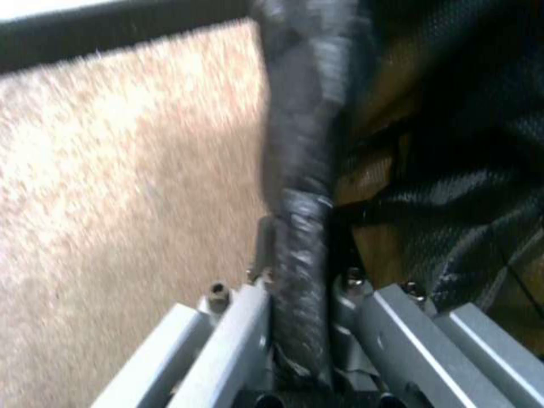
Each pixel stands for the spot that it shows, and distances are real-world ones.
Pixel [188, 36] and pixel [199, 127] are 11.6 cm apart.
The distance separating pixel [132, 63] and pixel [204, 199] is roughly 17.9 cm.
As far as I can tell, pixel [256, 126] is 36.2 cm from the camera.
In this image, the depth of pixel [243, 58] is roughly 39.0 cm.
